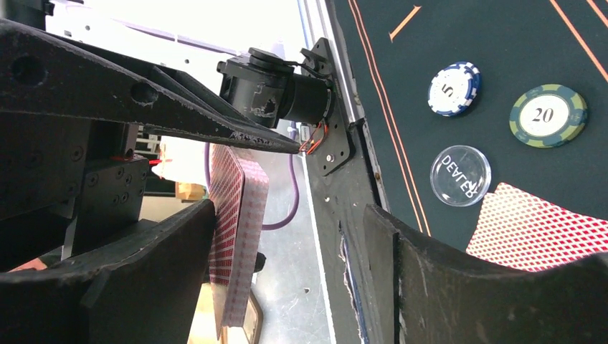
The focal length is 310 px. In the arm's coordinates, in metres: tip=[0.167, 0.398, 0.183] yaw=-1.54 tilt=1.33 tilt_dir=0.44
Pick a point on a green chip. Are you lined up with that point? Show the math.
Green chip: at (548, 120)
Spot straight below the gripper: (288, 207)
Gap right in the image ≈ 0.056 m
Gap up in the image ≈ 0.058 m
Image right, in the arm's axes = (cos(yaw), sin(yaw)) = (cos(-1.54), sin(-1.54)) = (0.031, -1.000)
Image up, in the arm's axes = (-sin(yaw), cos(yaw)) = (1.000, 0.031)
Move = gap right × image right + gap up × image up = 0.056 × (0.031, -1.000) + 0.058 × (1.000, 0.031) = (0.060, -0.054) m
Goal = tip + move = (0.167, 0.398) + (0.060, -0.054) = (0.227, 0.344) m
Distance to move = √(0.060² + (-0.054)²) = 0.081 m
Lined up (within 0.02 m)? 0.081 ≥ 0.02, so no
